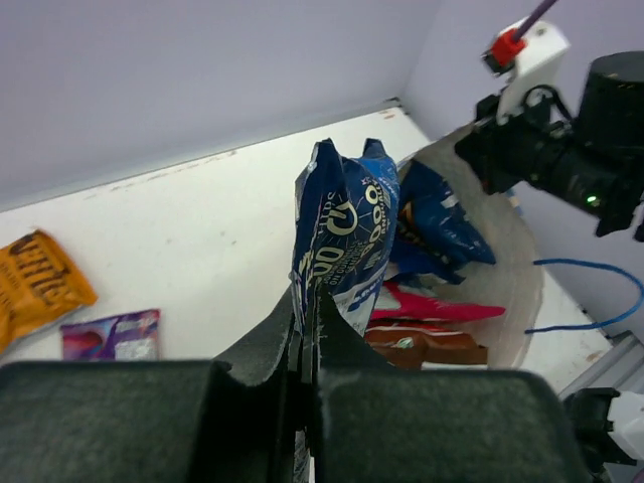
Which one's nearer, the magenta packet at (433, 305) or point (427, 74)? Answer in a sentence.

Between point (427, 74) and the magenta packet at (433, 305), the nearer to the camera turns out to be the magenta packet at (433, 305).

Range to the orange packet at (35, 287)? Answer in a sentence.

The orange packet at (35, 287) sits 52.9 cm from the camera.

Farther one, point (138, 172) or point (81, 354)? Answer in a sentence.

From the camera's viewpoint, the farther of point (138, 172) and point (81, 354) is point (138, 172).

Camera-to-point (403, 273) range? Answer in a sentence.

Along the camera's viewing axis, point (403, 273) is 49.2 cm out.

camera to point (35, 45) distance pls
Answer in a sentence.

Measured from the camera, point (35, 45) is 52.3 cm away.

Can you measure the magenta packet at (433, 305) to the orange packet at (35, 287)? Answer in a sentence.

Measured in 3D, the distance from the magenta packet at (433, 305) to the orange packet at (35, 287) is 52.4 cm.

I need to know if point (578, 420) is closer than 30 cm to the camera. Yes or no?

no

